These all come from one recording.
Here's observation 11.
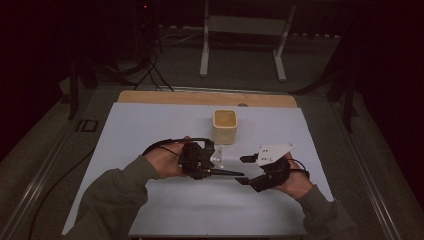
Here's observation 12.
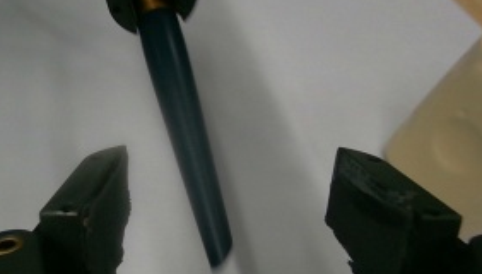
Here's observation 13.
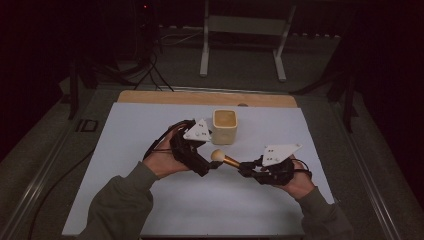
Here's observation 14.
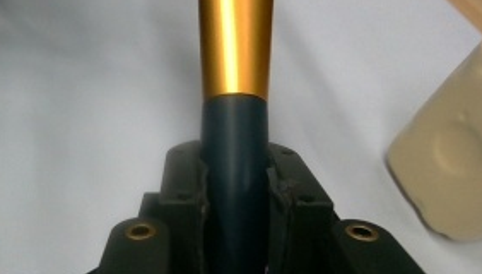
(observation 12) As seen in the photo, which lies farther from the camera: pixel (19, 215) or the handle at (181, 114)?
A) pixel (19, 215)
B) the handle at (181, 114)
A) pixel (19, 215)
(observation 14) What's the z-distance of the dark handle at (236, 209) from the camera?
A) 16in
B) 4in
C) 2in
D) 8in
B) 4in
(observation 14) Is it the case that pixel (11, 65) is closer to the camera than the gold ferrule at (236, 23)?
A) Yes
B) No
B) No
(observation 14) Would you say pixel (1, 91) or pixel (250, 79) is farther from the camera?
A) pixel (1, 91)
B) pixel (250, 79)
A) pixel (1, 91)
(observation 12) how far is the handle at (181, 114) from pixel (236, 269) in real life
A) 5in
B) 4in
A) 5in
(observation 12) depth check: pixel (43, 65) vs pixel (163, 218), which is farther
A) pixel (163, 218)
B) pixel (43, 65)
B) pixel (43, 65)
